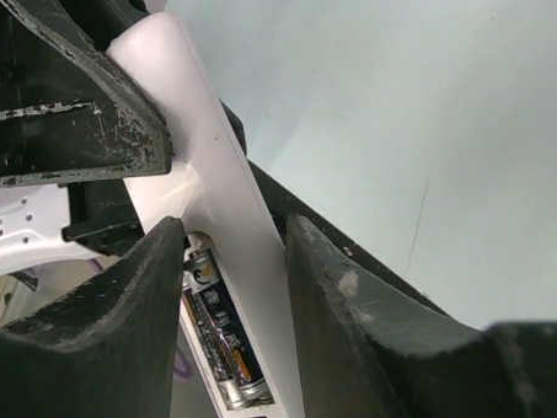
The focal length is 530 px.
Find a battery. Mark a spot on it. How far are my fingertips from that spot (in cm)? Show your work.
Where the fingertips would meet: pixel (234, 230), depth: about 14.9 cm
Battery: pixel (208, 290), depth: about 15.2 cm
Ahead = object depth - fingertip depth = 15.2 - 14.9 = 0.3 cm
Right of the fingertips: about -0.8 cm
Down from the fingertips: about 1.8 cm
Straight-line distance = sqrt(ahead^2 + right^2 + down^2) = sqrt(0.3^2 + (-0.8)^2 + 1.8^2) = 2.0 cm
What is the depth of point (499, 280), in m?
0.339
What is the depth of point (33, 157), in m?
0.183
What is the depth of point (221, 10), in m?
0.590
